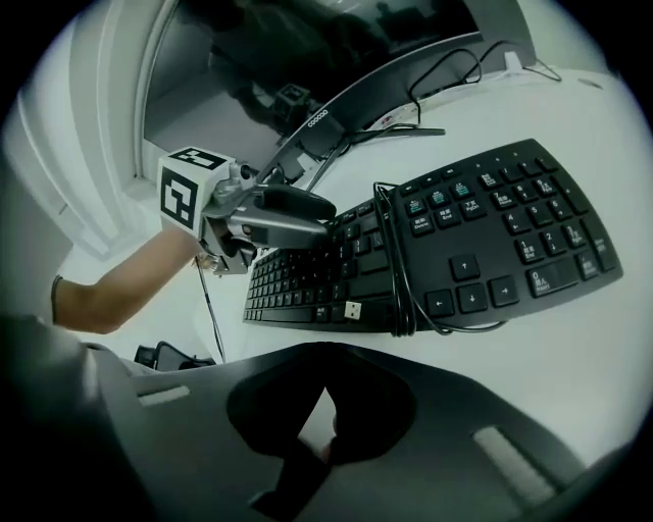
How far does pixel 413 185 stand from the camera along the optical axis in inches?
4.61

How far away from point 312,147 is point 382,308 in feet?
1.19

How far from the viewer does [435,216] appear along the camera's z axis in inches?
3.84

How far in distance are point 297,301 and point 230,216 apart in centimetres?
11.6

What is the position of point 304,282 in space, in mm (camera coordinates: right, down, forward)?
(-26, 23, 180)

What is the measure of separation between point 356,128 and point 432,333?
441 mm

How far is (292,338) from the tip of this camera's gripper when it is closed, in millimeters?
97

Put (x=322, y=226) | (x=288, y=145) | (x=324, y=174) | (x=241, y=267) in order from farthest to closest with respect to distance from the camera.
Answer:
(x=324, y=174) > (x=288, y=145) > (x=241, y=267) > (x=322, y=226)

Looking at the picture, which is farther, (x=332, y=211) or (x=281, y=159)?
(x=281, y=159)

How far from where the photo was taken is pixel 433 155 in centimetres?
15.4

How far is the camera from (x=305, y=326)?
6.12 inches

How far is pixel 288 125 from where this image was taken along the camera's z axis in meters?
0.23

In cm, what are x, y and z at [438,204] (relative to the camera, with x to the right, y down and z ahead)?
(8.4, -4.5, 9.8)

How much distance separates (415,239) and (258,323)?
0.25 meters

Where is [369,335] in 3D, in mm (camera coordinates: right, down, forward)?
(36, 61, 121)

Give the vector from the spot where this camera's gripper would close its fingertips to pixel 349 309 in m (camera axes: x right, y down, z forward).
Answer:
(0.026, -0.015, 0.018)

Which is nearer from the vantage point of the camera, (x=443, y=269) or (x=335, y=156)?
(x=443, y=269)

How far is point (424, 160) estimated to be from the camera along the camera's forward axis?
0.16 meters

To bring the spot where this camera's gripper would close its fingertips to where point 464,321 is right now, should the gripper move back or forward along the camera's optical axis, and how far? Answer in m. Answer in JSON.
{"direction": "back", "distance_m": 0.039}

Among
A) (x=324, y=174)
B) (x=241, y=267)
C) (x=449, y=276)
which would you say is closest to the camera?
(x=449, y=276)

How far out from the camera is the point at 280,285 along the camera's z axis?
217 millimetres

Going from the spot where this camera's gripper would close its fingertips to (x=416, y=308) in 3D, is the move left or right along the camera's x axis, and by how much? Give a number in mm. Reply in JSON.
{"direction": "right", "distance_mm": 64}

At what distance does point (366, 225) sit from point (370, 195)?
91 mm

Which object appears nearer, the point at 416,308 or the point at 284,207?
the point at 416,308

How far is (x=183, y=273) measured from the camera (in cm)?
146.3

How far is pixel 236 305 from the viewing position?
0.40 metres
